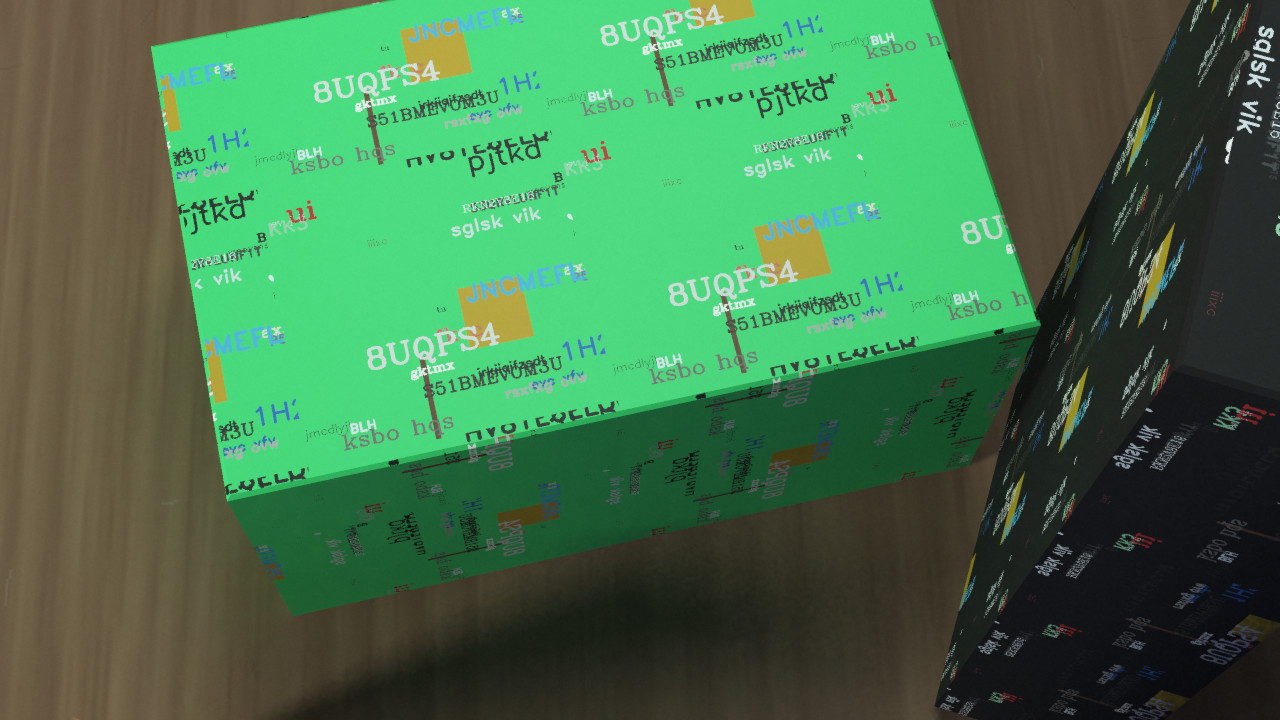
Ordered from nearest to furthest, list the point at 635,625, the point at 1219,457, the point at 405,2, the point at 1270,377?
1. the point at 1270,377
2. the point at 1219,457
3. the point at 405,2
4. the point at 635,625

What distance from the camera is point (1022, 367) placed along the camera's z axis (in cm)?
45.2

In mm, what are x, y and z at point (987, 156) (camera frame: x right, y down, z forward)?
(83, -48, 477)

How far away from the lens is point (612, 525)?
1.398 ft

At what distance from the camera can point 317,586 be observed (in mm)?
417

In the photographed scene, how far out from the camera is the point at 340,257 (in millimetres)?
375

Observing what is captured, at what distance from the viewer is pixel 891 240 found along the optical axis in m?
0.378

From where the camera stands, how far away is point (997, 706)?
41.2 cm

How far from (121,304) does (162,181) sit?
0.032 metres

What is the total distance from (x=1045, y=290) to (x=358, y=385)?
177 mm

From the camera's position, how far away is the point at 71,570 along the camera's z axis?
0.436 metres

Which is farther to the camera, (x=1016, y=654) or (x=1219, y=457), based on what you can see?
(x=1016, y=654)

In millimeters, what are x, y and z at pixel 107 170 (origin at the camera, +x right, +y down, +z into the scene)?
(-125, -45, 473)

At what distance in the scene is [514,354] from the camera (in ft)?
1.208

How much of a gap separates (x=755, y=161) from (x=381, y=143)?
72 mm

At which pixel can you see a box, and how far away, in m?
(579,273), 0.374 m

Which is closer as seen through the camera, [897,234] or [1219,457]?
[1219,457]

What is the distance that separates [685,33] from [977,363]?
0.086m
